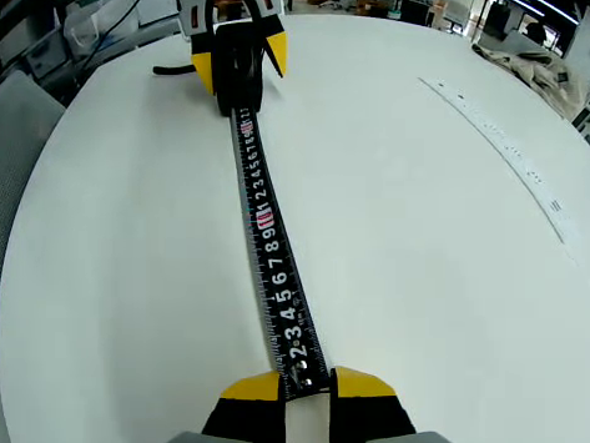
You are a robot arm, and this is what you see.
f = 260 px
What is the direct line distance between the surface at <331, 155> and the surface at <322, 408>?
Roughly 17.9 centimetres.
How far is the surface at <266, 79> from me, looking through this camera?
Maybe 28.8 centimetres.
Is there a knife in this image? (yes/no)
no
